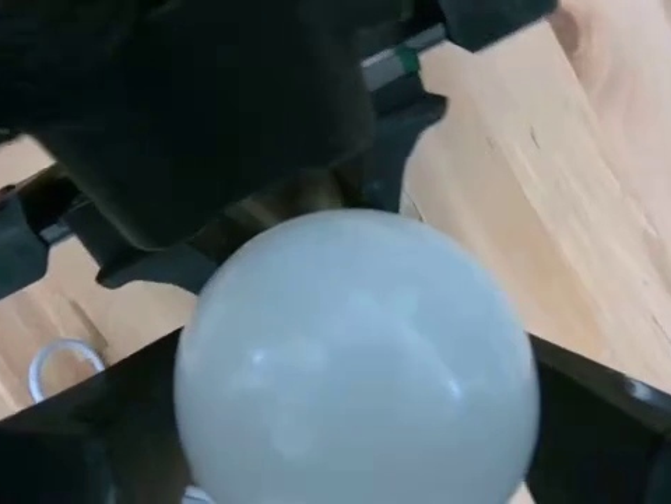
Relative to the camera, the point at x=538, y=251 sits at a depth of 211 mm.
Relative to the camera, the point at x=590, y=328 sits at a depth of 216 mm.
Relative to the camera, the point at x=104, y=324 sits at a depth of 207 mm.
Relative to the camera, the point at x=41, y=220 sits at a depth of 113 mm.
Relative to the camera, the point at x=460, y=27 sits at a depth of 112 mm.
Relative to the camera, the point at x=656, y=328 sits at a depth of 218 mm.
